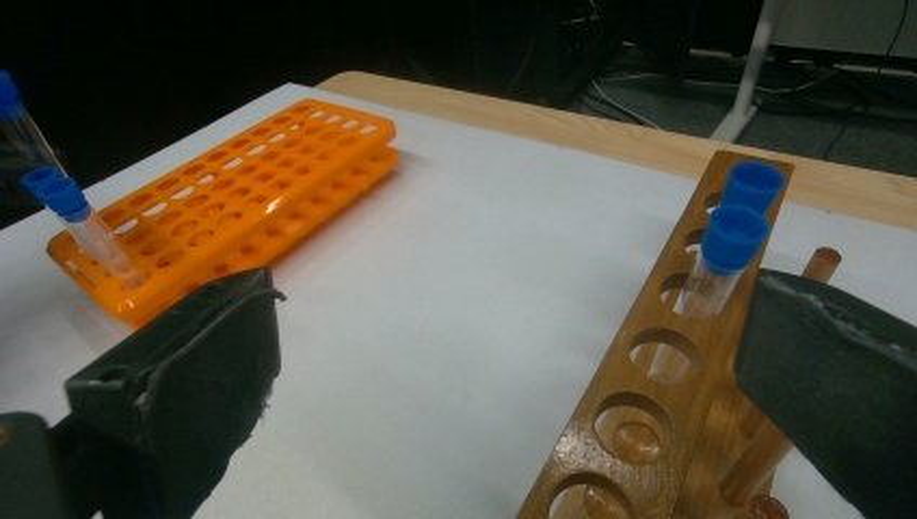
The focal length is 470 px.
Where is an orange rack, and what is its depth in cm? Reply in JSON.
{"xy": [210, 221], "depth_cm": 31.9}
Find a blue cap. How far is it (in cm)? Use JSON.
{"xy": [736, 232], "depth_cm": 14.4}
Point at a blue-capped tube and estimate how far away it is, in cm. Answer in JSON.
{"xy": [55, 189], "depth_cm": 23.7}
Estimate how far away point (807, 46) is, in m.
1.345
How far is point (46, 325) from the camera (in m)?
0.336
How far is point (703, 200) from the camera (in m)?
0.211
